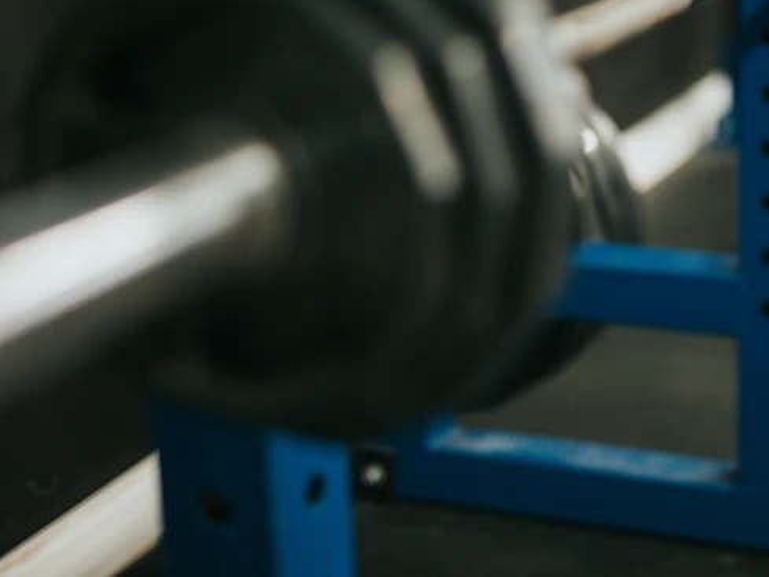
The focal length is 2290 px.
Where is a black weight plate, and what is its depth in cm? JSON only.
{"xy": [320, 106], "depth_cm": 136.8}
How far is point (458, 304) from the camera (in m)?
1.37
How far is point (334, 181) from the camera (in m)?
1.38
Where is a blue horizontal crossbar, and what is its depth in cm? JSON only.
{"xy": [654, 290], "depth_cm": 267.9}
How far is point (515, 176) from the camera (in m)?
1.36
